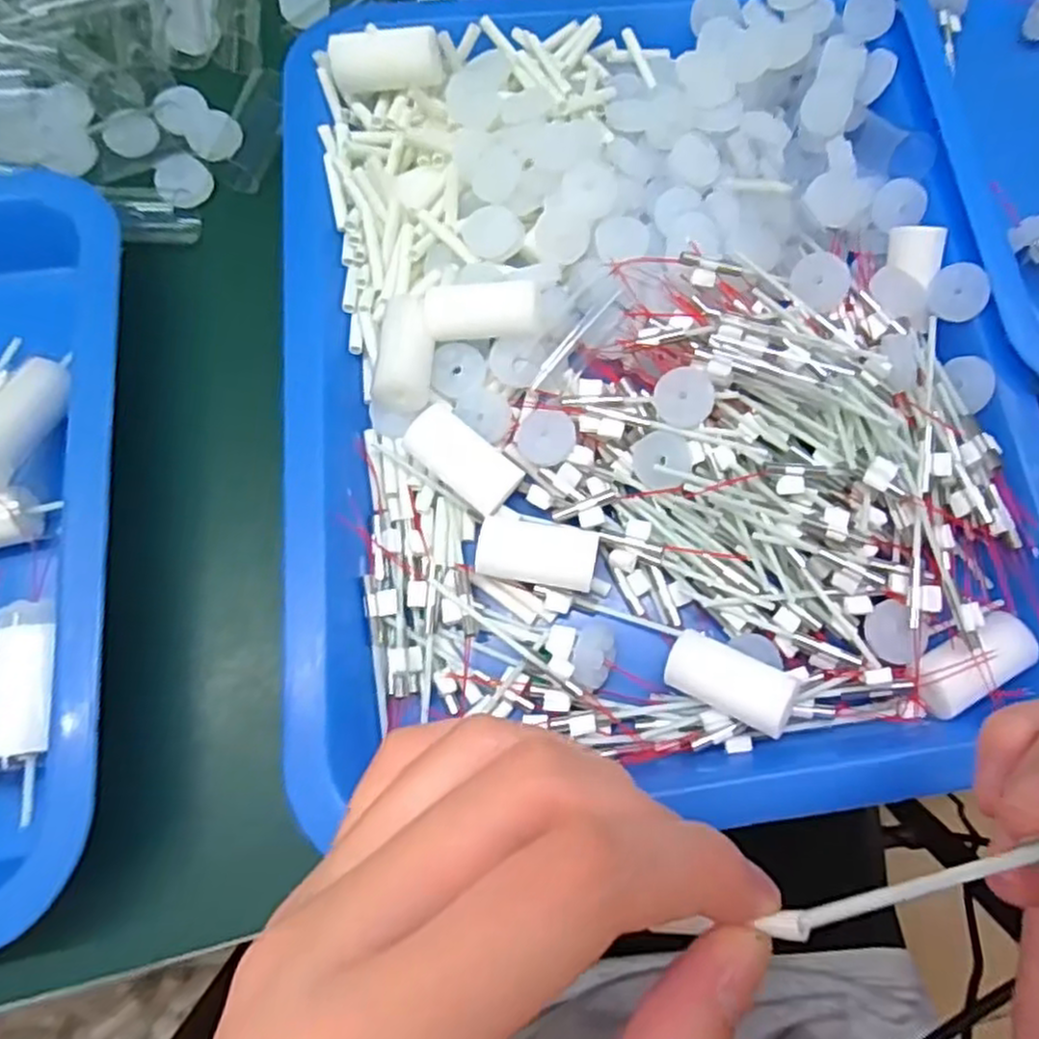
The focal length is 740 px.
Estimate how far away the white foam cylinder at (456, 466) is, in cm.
25.9
